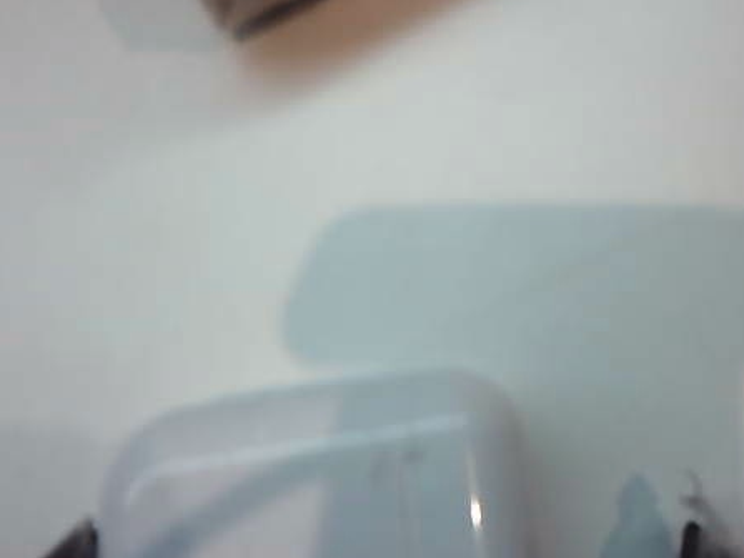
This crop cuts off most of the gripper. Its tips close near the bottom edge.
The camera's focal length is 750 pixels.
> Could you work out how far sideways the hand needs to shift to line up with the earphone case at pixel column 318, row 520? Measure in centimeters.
Left by 0.8 cm.
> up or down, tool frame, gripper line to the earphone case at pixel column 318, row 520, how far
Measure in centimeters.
Up by 0.8 cm.
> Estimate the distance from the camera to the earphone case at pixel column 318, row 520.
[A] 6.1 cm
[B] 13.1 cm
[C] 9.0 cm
[C]
